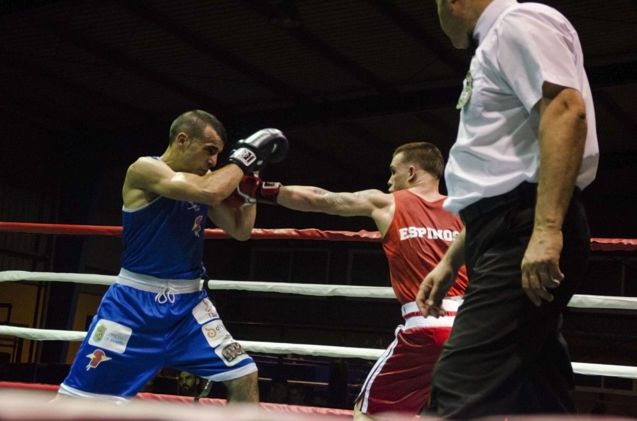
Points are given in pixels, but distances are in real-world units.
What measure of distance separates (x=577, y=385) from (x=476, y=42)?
10016 millimetres

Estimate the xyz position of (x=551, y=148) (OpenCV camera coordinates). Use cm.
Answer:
(41, -11, 133)

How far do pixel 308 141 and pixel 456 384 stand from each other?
38.5ft

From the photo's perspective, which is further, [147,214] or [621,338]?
[621,338]

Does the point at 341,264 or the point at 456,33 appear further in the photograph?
the point at 341,264

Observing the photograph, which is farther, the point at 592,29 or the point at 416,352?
the point at 592,29

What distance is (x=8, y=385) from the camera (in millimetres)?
3271

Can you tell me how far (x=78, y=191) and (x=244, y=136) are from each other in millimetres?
2619

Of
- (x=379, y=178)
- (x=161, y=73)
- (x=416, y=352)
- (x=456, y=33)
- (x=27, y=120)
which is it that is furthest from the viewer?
(x=379, y=178)

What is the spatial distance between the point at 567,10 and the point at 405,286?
6073mm

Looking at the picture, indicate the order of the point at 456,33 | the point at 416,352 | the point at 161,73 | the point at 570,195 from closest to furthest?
the point at 570,195
the point at 456,33
the point at 416,352
the point at 161,73

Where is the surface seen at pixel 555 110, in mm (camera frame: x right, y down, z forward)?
(425, -179, 1354)

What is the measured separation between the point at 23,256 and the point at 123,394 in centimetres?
1108

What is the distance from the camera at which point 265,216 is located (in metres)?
15.9

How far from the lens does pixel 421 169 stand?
2863mm

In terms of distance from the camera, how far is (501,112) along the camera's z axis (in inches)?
58.4

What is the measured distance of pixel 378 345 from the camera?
12.5 meters

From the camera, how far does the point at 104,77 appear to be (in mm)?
10117

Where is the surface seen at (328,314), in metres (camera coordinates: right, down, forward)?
(0.20, 2.02, 14.72)

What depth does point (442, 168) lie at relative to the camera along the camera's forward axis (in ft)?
9.29

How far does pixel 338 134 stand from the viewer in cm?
1244

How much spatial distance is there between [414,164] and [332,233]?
0.44 meters

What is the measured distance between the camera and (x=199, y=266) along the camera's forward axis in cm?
264
